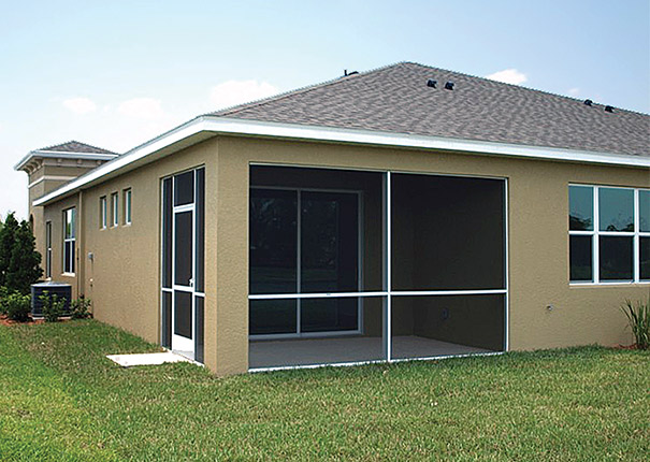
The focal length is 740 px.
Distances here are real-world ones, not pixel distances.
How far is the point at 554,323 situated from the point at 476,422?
190 inches

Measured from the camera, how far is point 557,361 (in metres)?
9.20

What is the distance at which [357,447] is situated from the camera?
5.36 m

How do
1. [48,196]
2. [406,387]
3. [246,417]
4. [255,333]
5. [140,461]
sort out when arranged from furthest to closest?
[48,196] → [255,333] → [406,387] → [246,417] → [140,461]

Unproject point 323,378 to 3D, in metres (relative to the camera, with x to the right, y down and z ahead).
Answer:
(-0.01, 1.60, 8.01)

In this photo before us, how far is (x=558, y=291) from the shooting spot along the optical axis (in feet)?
34.4

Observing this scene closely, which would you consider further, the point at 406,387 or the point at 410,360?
the point at 410,360

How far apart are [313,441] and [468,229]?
21.0 feet

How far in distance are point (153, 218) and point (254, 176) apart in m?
1.82

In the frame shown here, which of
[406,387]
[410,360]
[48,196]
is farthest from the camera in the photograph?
[48,196]

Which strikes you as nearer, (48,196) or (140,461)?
(140,461)

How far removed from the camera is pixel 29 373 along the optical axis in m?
8.24

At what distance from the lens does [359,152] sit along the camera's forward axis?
9.00 meters

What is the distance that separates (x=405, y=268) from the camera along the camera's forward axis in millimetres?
12773

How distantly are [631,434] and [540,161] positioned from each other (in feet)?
17.5

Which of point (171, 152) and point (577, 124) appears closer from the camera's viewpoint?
point (171, 152)

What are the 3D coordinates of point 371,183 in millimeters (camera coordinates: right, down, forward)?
(789, -816, 12602)

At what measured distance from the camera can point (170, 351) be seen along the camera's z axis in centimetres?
1012

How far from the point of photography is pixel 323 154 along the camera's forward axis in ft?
28.8

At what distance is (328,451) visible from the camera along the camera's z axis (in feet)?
17.2

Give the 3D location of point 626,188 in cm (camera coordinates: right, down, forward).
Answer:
(461, -65, 1127)

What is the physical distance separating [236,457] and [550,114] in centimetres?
925

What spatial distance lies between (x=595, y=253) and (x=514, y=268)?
168 centimetres
